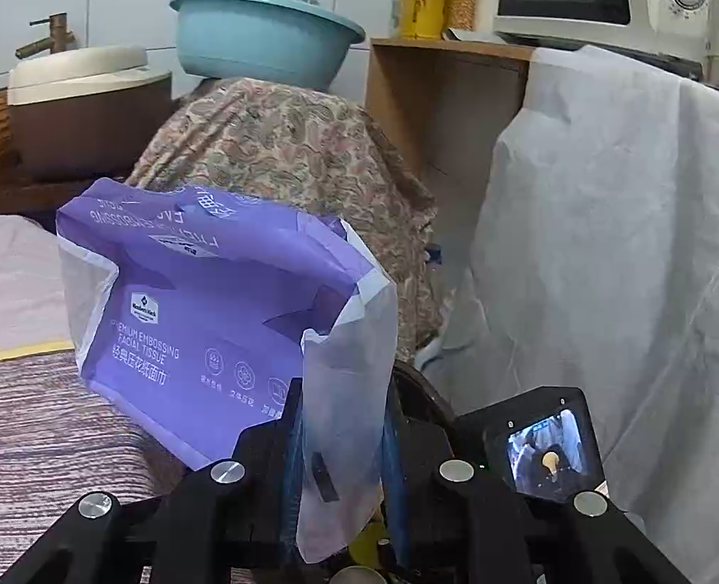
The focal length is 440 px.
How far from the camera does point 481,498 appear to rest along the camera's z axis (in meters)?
0.072

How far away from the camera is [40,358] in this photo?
0.222m

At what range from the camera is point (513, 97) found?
0.763m

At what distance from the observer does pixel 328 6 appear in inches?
34.52

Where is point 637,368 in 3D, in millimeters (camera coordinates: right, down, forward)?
(247, 70, 329)

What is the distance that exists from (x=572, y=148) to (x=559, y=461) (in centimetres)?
31.1

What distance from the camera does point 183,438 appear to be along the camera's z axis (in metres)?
0.152

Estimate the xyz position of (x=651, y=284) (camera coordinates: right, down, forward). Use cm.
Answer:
(25.0, -0.4, 31.5)

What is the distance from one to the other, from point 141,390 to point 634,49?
57.0 centimetres

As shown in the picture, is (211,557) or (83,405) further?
(83,405)

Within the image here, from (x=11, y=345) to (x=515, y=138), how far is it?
1.711 feet

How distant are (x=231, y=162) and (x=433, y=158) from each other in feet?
2.225

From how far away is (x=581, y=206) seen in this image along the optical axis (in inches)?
14.57

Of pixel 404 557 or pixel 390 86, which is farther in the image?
pixel 390 86

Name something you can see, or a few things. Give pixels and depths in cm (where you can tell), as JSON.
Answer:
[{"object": "purple tissue bag", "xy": [213, 313]}, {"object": "dark trash bin", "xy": [417, 392], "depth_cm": 47.3}]

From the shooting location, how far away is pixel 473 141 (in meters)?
0.933

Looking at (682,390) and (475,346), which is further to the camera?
(475,346)

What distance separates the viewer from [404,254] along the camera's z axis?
2.434 ft
